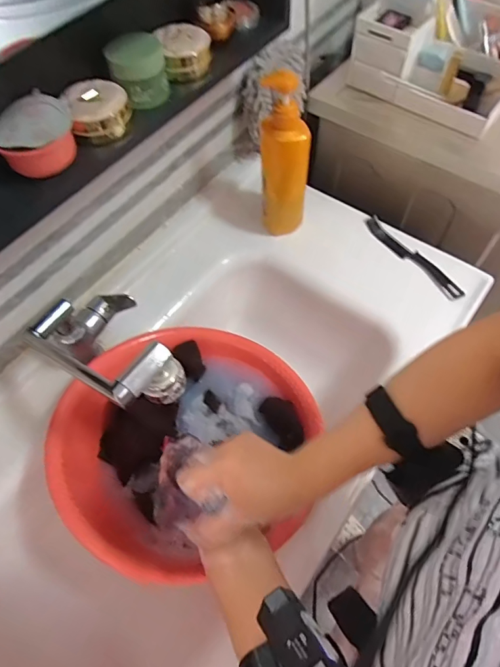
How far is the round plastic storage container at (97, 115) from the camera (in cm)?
47.5
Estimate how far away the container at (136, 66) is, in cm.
48.1
